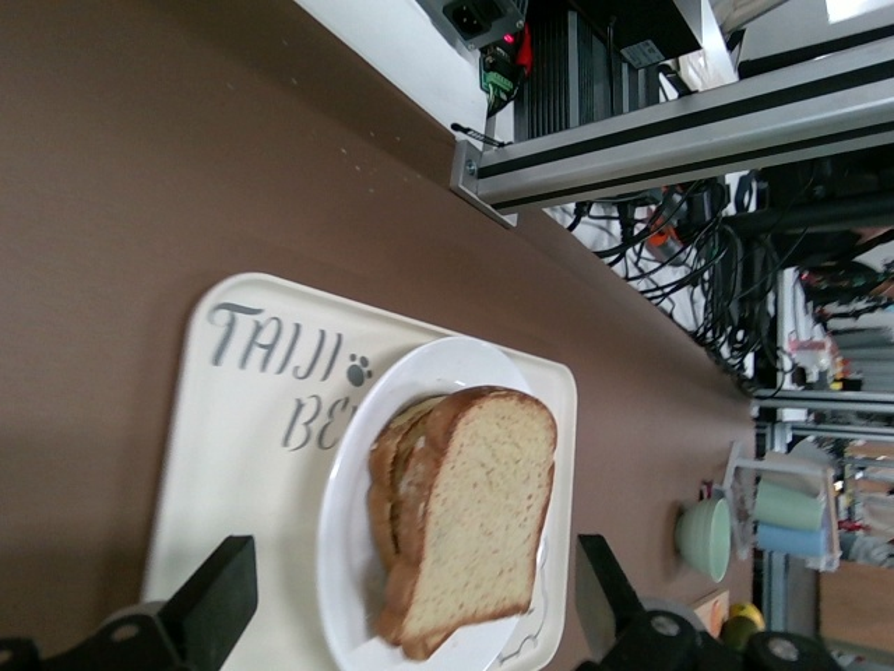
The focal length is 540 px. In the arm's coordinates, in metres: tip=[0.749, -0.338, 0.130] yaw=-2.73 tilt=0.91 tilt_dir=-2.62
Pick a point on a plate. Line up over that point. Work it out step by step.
Plate: at (348, 558)
Spot straight below the gripper: (198, 480)
Gap right in the image: about 0.085 m
Gap up in the image: about -0.063 m
Image right, in the arm's axes = (cos(yaw), sin(yaw)) = (cos(-2.73), sin(-2.73)) = (-0.916, -0.400)
Image up, in the arm's axes = (-sin(yaw), cos(yaw)) = (0.400, -0.916)
Move = gap right * image right + gap up * image up = 0.085 * (-0.916, -0.400) + (-0.063) * (0.400, -0.916) = (-0.103, 0.024) m
Goal = tip + move = (0.749, -0.338) + (-0.103, 0.024) = (0.646, -0.314) m
Distance to move = sqrt((-0.103)^2 + 0.024^2) = 0.106 m
Already lined up (within 0.02 m)? 0.106 >= 0.02, so no
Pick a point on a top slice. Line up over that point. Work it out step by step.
Top slice: at (482, 523)
Spot straight below the gripper: (198, 480)
Gap right in the image: about 0.130 m
Gap up in the image: about -0.044 m
Image right, in the arm's axes = (cos(yaw), sin(yaw)) = (cos(-2.73), sin(-2.73)) = (-0.916, -0.400)
Image up, in the arm's axes = (-sin(yaw), cos(yaw)) = (0.400, -0.916)
Move = gap right * image right + gap up * image up = 0.130 * (-0.916, -0.400) + (-0.044) * (0.400, -0.916) = (-0.137, -0.012) m
Goal = tip + move = (0.749, -0.338) + (-0.137, -0.012) = (0.612, -0.350) m
Distance to move = sqrt((-0.137)^2 + (-0.012)^2) = 0.138 m
Already lined up (within 0.02 m)? 0.138 >= 0.02, so no
